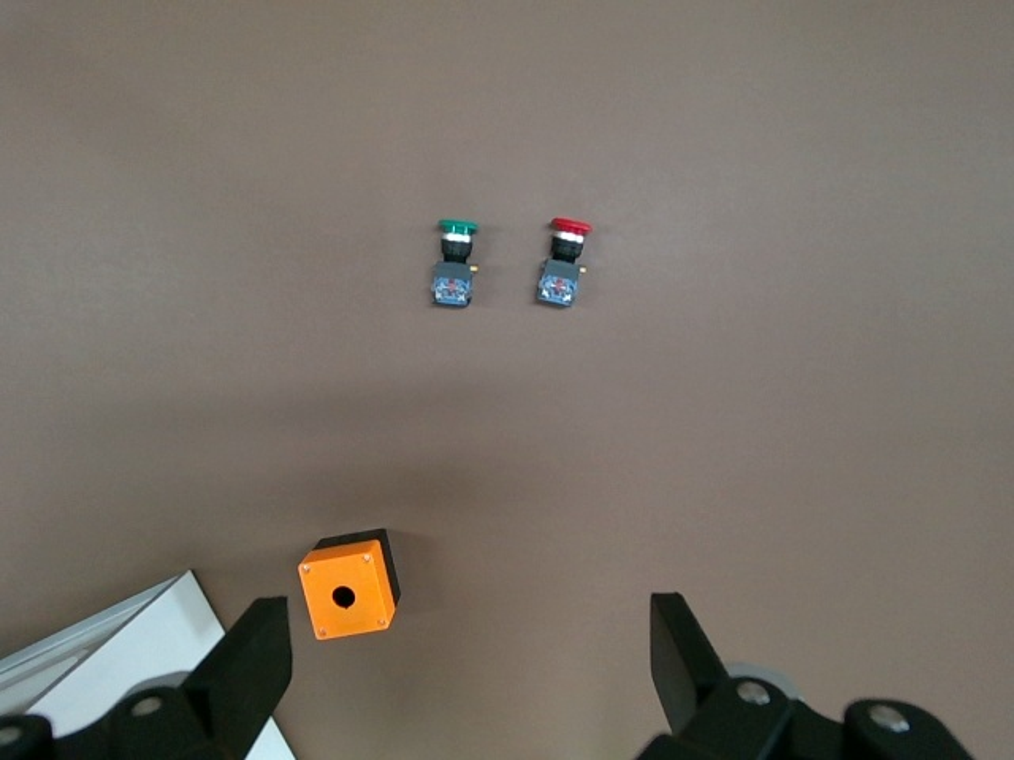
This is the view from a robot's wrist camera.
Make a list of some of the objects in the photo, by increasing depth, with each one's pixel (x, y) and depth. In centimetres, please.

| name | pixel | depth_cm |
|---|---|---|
| white box | [156, 637] | 55.1 |
| orange box | [350, 586] | 57.4 |

